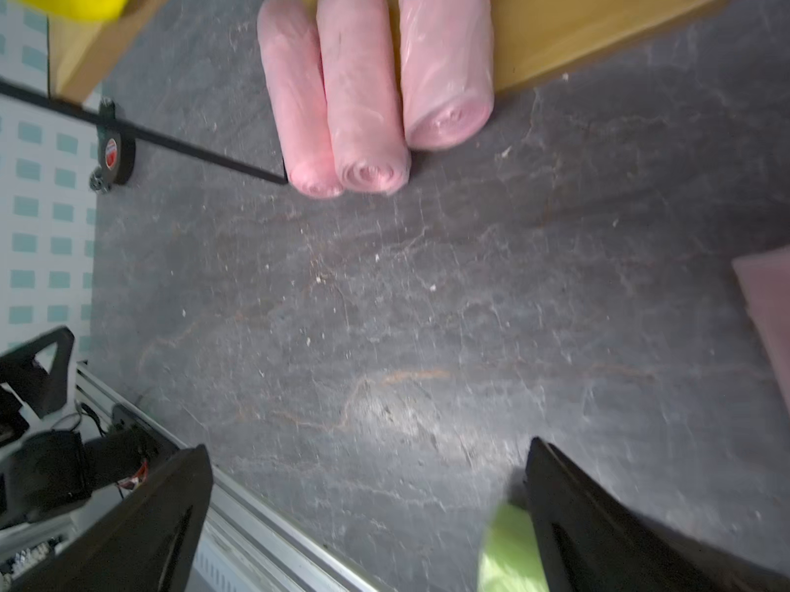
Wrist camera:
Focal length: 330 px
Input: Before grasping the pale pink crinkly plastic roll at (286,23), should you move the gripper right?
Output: no
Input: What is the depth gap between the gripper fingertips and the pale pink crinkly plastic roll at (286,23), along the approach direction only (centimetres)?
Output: 23.9 centimetres.
